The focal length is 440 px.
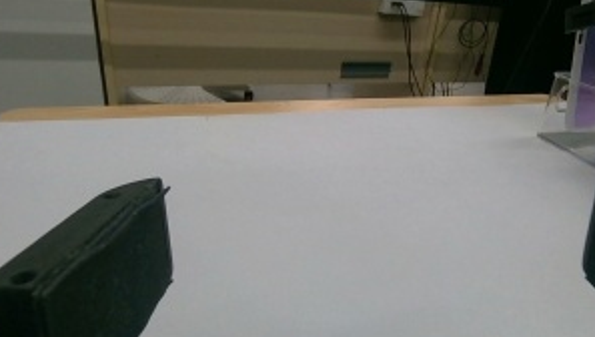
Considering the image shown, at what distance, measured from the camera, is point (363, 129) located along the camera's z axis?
45.8 cm

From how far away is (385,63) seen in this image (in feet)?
5.532

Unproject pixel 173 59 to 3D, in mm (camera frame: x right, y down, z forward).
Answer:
(-401, -357, 1452)

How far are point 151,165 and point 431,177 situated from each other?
23.1cm

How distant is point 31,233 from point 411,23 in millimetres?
1600

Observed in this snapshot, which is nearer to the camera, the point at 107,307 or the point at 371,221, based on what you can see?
the point at 107,307

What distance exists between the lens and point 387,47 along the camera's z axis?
1652mm

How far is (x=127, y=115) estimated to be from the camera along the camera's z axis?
496 mm

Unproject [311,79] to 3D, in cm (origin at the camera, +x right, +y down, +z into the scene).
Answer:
(5.6, -33.4, 162.8)

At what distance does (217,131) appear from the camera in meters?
0.421

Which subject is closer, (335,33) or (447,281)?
(447,281)

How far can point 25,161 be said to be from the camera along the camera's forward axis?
1.134 ft

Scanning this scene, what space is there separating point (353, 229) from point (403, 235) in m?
0.034

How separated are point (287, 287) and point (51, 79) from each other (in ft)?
4.450

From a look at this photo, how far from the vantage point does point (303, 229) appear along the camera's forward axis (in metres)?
0.288

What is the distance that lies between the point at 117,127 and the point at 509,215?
347mm

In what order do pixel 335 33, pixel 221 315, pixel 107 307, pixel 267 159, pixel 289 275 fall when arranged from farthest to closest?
pixel 335 33 > pixel 267 159 > pixel 289 275 > pixel 221 315 > pixel 107 307

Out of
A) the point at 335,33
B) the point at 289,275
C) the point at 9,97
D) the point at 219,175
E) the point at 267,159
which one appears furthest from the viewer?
the point at 335,33

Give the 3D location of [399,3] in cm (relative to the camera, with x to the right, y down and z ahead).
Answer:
(37.5, -60.3, 155.5)

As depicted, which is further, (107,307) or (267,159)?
(267,159)

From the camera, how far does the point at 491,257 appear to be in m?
0.272

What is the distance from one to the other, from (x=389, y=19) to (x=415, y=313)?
1538 millimetres

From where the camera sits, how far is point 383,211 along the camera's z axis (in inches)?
12.38
